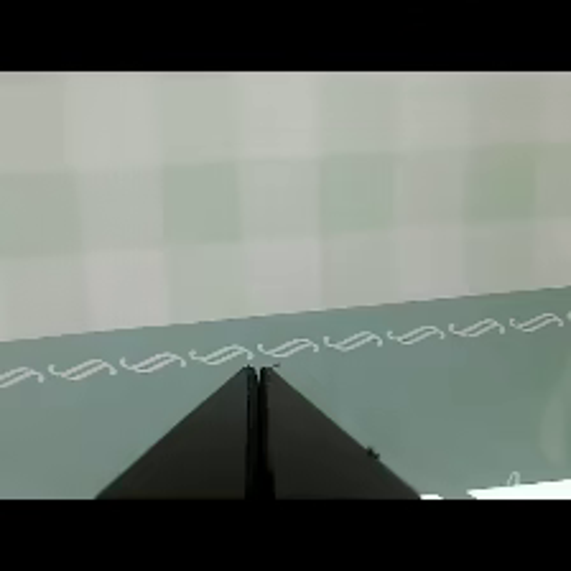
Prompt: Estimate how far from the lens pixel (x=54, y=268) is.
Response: It's 290 mm away.

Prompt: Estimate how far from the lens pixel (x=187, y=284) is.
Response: It's 308 mm away.

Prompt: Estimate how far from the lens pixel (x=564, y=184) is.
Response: It's 328 mm away.

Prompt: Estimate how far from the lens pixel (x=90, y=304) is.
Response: It's 298 mm away.

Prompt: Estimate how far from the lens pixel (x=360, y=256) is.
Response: It's 319 mm away.

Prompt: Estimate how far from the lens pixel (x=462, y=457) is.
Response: It's 348 mm away.

